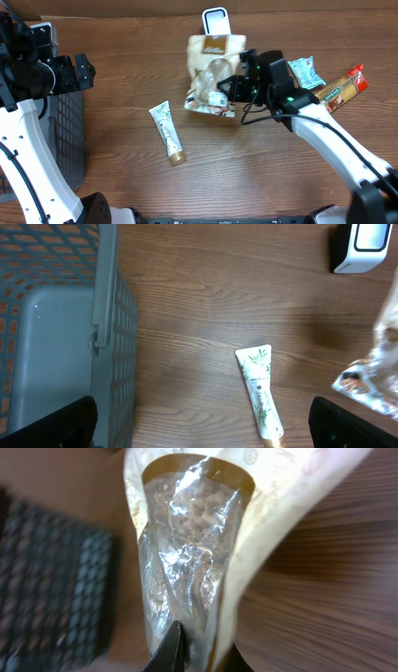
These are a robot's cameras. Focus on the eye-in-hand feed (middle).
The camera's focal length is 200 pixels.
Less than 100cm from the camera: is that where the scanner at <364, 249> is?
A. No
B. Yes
B
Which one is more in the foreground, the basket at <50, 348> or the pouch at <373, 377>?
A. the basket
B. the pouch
B
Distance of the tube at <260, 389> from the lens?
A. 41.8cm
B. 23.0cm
A
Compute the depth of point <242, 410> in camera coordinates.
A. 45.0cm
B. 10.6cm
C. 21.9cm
A
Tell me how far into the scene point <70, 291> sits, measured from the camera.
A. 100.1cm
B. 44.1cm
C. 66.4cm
B
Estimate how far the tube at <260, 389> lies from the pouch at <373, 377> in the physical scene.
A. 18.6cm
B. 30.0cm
A
